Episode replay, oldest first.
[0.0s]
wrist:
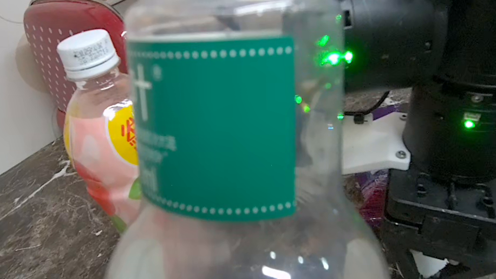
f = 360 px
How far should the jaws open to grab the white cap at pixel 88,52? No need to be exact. Roughly 3 cm
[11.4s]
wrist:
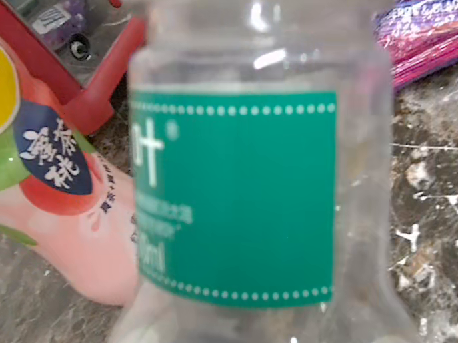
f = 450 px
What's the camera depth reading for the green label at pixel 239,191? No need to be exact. Roughly 6 cm
